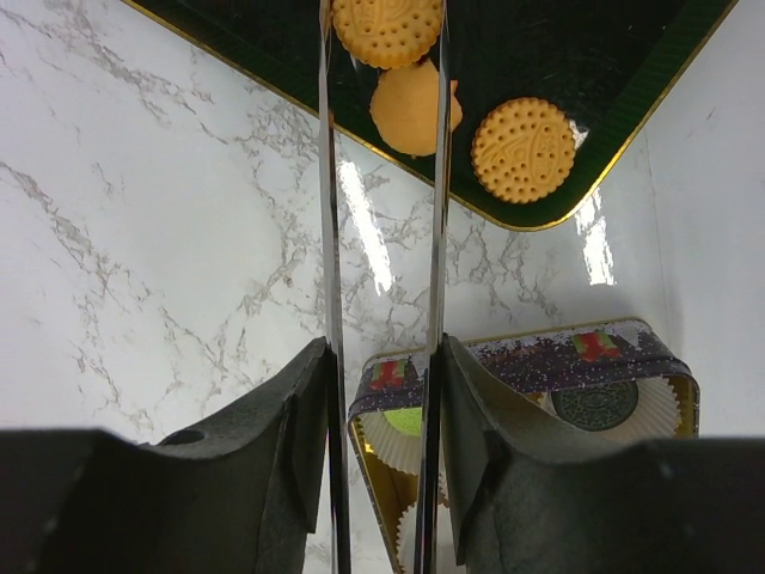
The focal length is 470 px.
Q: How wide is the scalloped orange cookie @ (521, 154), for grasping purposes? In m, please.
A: 0.047 m wide.
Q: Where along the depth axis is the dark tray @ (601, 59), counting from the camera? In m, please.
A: 0.211 m, roughly.
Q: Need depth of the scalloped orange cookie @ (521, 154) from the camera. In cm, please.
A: The depth is 21.9 cm.
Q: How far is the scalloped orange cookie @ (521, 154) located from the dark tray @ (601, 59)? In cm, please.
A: ~5.5 cm
